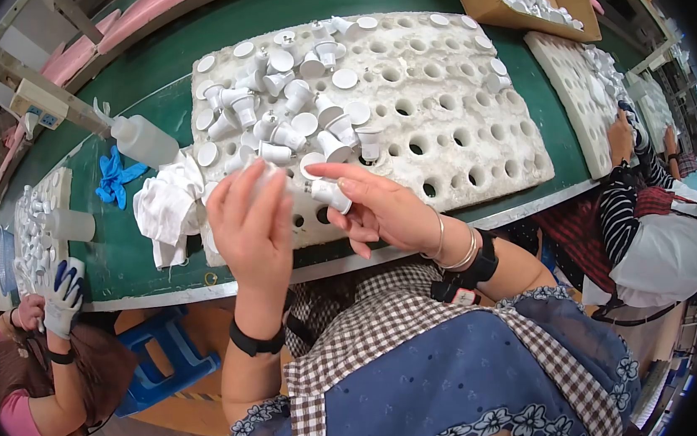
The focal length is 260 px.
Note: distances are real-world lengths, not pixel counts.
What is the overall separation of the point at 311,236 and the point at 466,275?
0.19 m

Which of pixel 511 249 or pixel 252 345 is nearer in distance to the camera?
pixel 252 345

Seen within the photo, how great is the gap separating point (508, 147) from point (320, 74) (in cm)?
29.8

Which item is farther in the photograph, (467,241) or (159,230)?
(159,230)

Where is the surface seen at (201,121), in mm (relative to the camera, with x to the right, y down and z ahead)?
(-215, -143, 315)

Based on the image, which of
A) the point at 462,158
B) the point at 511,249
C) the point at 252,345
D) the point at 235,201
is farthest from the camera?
the point at 462,158

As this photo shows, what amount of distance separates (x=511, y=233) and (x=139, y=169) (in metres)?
1.06

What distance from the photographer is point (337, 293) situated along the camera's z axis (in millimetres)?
401

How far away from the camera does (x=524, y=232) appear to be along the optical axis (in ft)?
2.27

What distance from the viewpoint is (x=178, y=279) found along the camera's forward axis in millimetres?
331

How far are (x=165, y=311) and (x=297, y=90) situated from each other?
1.09 metres

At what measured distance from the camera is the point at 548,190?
357mm

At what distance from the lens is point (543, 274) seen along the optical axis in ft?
0.89

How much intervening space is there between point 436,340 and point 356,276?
0.22 m

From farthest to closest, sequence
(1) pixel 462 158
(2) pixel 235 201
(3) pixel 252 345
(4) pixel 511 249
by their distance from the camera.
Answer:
1. (1) pixel 462 158
2. (4) pixel 511 249
3. (3) pixel 252 345
4. (2) pixel 235 201

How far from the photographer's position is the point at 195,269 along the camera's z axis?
33.3cm

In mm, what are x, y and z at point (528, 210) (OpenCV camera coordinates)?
(302, -12, 352)

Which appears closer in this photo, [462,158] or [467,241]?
[467,241]

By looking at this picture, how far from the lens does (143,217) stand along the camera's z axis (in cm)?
27.8

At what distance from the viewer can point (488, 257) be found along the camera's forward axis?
0.26 metres

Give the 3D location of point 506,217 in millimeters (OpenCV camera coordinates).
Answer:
(250, -1, 352)

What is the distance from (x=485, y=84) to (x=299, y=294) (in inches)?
20.45

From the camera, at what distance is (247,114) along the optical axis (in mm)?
297
